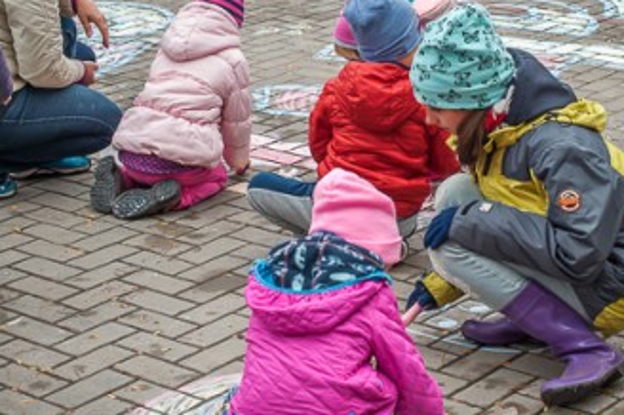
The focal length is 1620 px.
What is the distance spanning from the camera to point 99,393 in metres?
5.06

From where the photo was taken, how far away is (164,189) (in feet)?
21.7

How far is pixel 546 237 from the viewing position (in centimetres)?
468

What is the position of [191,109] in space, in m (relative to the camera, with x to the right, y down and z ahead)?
(-0.49, -0.40, 6.63)

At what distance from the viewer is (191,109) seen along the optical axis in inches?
261

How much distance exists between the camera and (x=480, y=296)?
4884 millimetres

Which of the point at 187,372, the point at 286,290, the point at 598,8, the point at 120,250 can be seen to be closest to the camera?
the point at 286,290

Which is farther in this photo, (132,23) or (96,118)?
(132,23)

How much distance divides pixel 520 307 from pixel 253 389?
1.08 metres

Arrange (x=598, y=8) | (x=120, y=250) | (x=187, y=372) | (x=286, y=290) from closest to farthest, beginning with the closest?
(x=286, y=290), (x=187, y=372), (x=120, y=250), (x=598, y=8)

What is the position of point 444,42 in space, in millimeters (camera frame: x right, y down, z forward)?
(385, -480, 4702)

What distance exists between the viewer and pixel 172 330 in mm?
5493

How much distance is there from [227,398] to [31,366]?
2.57 ft

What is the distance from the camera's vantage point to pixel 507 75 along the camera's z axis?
477 cm

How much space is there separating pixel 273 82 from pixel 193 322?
3.04 metres

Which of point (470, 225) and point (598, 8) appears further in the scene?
point (598, 8)

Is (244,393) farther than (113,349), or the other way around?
(113,349)

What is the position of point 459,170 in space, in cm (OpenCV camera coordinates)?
(56, -14, 612)

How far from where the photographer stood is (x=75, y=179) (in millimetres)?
7153

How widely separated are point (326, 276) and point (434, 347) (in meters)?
1.27

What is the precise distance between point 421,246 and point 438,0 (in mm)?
987

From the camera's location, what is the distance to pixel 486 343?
5.25m

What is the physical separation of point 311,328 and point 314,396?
169mm
